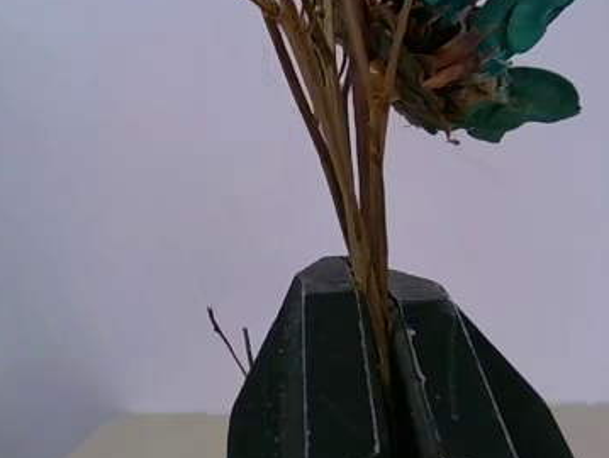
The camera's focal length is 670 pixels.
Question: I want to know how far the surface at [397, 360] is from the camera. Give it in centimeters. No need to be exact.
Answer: 7

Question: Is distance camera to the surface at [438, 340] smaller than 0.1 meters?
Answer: Yep

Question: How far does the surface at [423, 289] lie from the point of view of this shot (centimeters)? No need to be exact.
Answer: 8

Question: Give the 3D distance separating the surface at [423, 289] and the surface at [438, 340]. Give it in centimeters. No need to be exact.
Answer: 1

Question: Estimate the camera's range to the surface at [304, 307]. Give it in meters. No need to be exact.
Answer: 0.07

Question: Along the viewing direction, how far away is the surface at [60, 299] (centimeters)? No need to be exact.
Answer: 88

